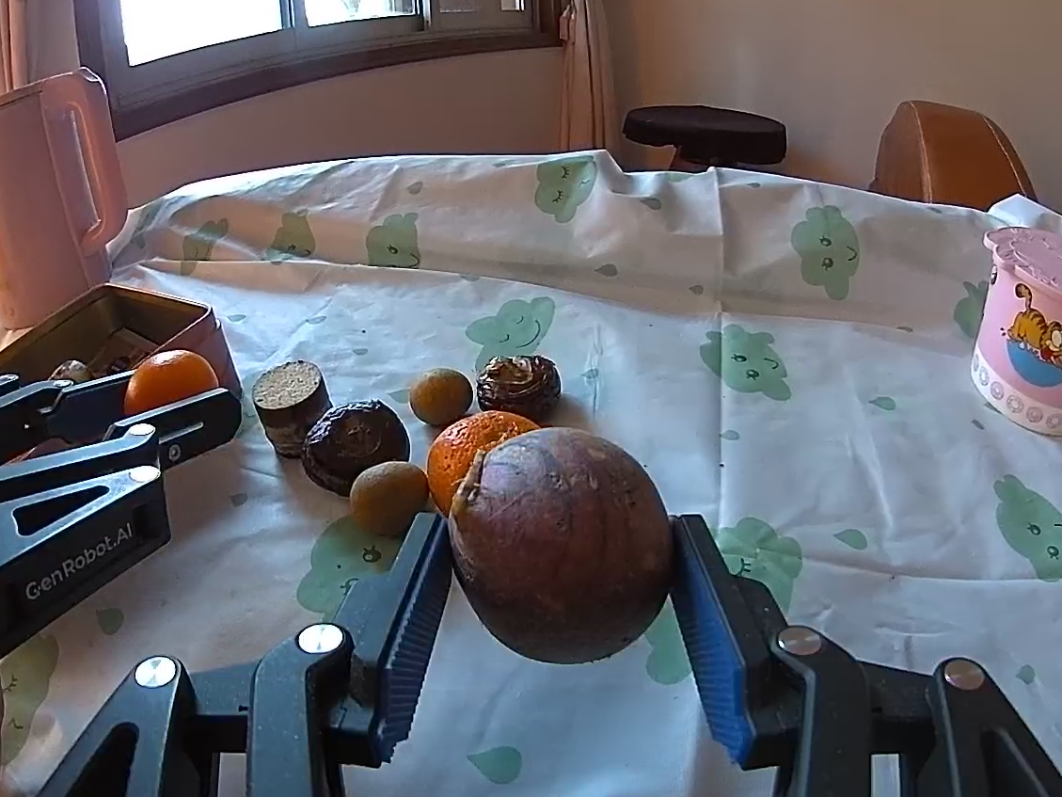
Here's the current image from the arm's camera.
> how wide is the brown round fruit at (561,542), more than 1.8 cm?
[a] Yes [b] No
a
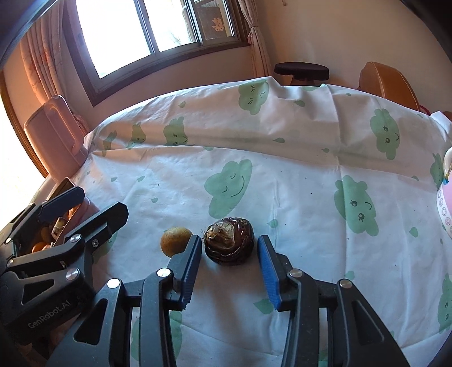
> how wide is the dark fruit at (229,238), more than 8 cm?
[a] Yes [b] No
b
